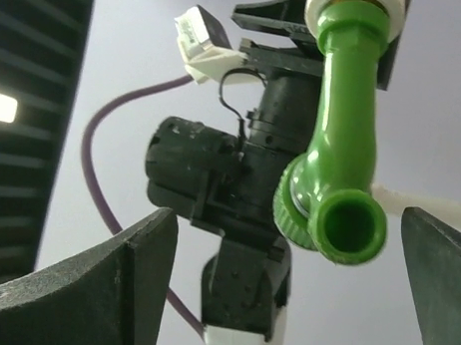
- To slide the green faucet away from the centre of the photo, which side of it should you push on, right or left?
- left
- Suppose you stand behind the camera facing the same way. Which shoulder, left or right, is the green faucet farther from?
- left
